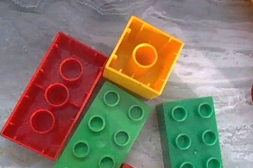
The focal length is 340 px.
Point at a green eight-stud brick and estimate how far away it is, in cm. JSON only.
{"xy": [99, 144], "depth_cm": 18.7}
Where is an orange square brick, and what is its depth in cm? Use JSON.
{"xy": [142, 55], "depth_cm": 18.2}
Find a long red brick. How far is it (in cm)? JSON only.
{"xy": [53, 95], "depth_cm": 18.7}
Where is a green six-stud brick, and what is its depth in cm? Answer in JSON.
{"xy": [193, 152], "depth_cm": 19.7}
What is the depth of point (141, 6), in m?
0.225
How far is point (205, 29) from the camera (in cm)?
23.2
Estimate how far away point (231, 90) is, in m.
0.229
